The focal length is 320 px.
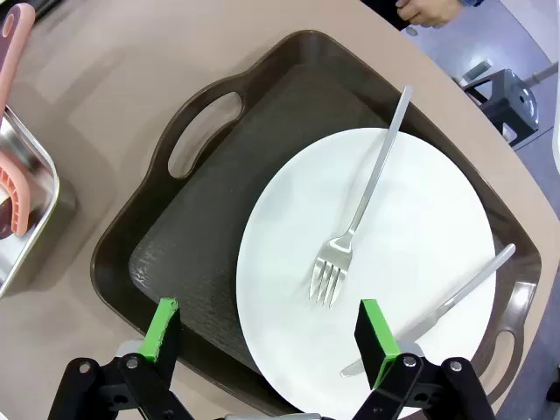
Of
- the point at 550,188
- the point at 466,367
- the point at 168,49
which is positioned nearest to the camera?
the point at 466,367

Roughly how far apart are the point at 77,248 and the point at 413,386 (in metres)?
0.247

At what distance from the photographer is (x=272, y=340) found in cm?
22.3

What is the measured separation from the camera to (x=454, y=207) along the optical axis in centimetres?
27.1

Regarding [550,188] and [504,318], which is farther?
[550,188]

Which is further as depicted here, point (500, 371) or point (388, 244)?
point (500, 371)

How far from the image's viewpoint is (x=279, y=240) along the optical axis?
0.233 m

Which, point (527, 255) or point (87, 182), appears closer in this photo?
point (87, 182)

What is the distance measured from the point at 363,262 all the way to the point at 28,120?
1.077 ft

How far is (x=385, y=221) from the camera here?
0.852 ft

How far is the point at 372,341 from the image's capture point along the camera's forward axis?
113mm

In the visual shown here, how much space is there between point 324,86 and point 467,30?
172.3 cm

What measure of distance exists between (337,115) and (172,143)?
0.485 ft

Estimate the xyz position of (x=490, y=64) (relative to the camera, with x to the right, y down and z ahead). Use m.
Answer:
(1.059, -0.767, 1.227)

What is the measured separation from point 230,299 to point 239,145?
0.405 feet

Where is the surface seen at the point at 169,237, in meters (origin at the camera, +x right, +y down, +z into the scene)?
(-0.086, 0.016, 0.234)

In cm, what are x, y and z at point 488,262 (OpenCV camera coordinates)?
(21.2, 4.8, 27.4)

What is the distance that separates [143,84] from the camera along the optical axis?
0.803 ft

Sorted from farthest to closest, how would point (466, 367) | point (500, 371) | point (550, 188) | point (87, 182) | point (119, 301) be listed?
point (550, 188)
point (500, 371)
point (87, 182)
point (119, 301)
point (466, 367)

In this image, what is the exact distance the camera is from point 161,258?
231 mm

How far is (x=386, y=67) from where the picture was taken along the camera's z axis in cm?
30.0

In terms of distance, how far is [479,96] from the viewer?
1.222 meters

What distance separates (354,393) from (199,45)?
0.337m
